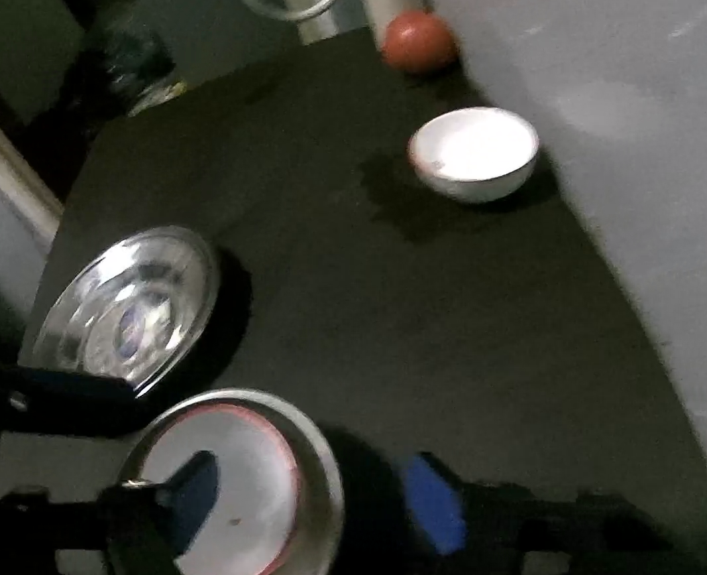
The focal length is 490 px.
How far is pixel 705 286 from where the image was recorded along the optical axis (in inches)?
7.33

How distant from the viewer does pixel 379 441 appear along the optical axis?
0.253m

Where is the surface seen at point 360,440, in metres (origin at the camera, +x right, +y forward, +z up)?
(0.005, 0.256, -0.082)

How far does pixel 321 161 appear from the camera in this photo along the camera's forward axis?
0.424m

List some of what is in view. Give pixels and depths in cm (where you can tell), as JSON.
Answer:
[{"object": "steel plates", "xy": [129, 314], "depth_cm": 35.8}, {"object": "steel bowl", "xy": [331, 480]}, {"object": "red-rimmed bowl", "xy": [255, 467]}]

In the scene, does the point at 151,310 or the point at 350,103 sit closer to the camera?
the point at 151,310

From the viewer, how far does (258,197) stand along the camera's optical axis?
418 mm

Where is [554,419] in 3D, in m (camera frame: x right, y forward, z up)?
(0.106, 0.235, -0.066)

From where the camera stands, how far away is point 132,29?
1568 mm

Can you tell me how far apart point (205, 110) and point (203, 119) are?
2.4 cm

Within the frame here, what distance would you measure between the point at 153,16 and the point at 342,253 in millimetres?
1062

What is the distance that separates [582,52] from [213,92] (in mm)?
497

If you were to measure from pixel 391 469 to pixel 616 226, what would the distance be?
0.195m

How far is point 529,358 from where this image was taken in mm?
260

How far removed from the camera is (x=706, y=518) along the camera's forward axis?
0.579 feet

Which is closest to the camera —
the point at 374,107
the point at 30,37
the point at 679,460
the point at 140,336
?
the point at 679,460

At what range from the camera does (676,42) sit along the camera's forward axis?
0.148 m
